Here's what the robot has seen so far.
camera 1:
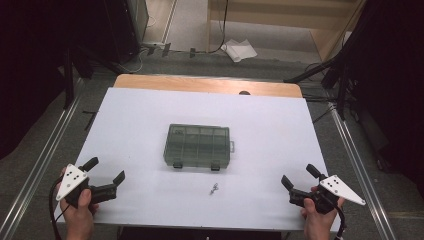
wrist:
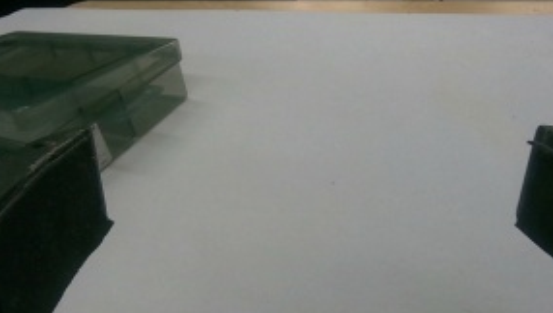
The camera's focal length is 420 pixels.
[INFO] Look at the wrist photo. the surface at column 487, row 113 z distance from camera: 24cm
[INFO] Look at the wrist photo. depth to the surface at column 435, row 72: 30cm
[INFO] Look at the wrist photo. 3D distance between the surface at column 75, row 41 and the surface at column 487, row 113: 32cm
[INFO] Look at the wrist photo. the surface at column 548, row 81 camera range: 26cm
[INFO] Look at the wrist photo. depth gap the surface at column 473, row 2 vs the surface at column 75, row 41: 10cm
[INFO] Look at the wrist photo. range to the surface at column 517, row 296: 15cm
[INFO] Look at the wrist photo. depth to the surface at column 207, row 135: 28cm
